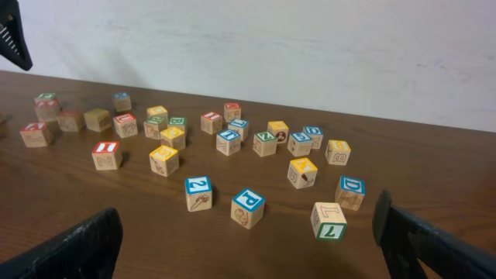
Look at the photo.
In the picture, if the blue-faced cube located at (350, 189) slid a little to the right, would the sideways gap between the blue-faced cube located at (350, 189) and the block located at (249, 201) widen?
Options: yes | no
yes
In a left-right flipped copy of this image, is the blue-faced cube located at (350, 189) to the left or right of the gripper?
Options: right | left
left
